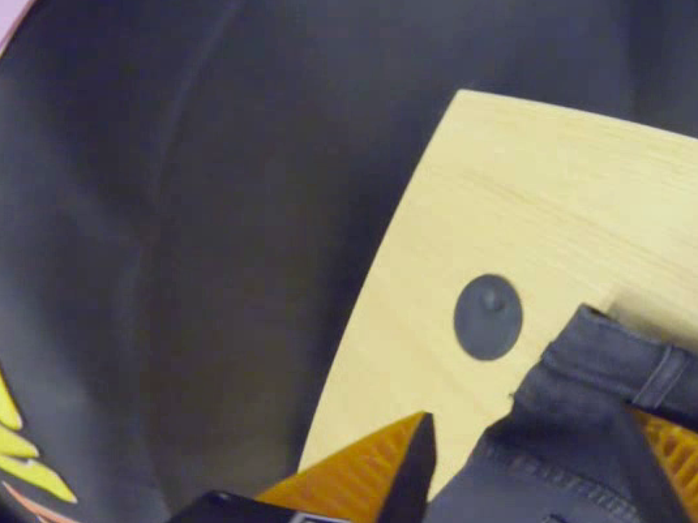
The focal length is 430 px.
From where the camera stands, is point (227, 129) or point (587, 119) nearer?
point (587, 119)

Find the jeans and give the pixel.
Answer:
[568, 510]

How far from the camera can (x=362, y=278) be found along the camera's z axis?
0.413 metres

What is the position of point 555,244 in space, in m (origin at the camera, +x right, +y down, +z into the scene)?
(0.118, -0.011, 0.221)

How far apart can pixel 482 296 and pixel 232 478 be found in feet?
1.457

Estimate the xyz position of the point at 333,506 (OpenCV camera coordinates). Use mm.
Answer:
(-11, 68, 90)

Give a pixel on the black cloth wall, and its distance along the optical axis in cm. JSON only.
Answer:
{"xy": [228, 106], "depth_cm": 29.6}

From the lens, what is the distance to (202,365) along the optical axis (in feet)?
1.278

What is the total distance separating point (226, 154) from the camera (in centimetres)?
31.5

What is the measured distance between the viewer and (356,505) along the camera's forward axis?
9.0cm

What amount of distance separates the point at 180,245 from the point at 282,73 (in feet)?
0.559

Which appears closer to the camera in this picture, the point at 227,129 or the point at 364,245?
the point at 227,129

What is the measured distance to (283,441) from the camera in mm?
481

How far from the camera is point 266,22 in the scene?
270 millimetres

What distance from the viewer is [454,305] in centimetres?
28.9

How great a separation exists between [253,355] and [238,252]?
0.405ft

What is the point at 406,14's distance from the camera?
0.291m

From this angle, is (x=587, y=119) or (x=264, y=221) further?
(x=264, y=221)
